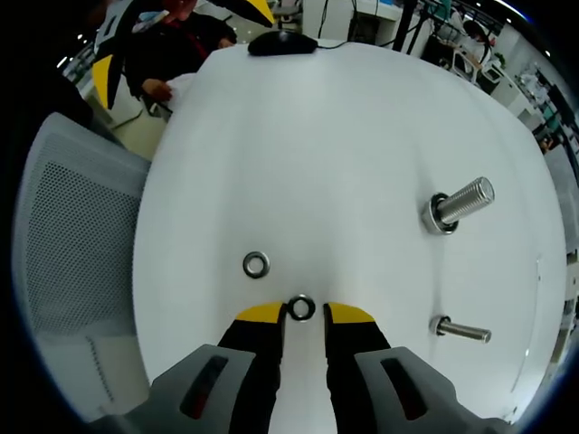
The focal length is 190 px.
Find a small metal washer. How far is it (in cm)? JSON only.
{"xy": [256, 255], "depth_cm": 13.0}
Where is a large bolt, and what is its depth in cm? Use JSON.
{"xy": [443, 212], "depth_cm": 11.2}
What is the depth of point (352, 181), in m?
0.145
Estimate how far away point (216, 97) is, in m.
0.182
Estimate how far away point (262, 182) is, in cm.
14.6
